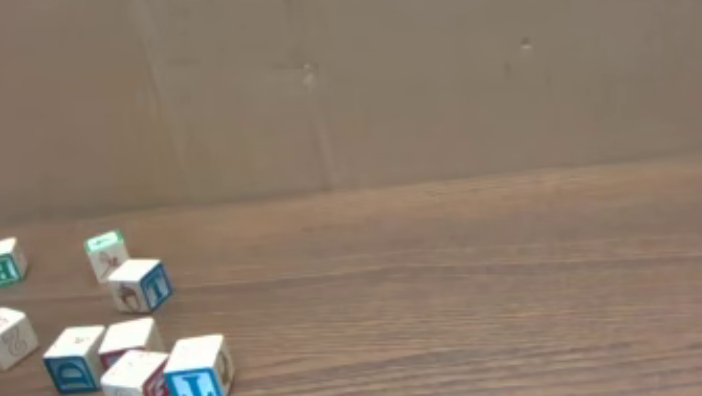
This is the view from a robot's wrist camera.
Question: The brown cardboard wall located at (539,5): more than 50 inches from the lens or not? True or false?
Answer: false

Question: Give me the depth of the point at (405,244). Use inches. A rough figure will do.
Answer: about 21 inches

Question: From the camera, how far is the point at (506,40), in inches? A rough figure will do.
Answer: about 22 inches

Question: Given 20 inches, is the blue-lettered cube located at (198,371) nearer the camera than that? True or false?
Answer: true

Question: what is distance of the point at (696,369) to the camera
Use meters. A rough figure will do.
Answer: about 0.35 meters

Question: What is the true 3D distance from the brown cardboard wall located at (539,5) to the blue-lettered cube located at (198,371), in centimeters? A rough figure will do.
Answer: about 39 centimeters

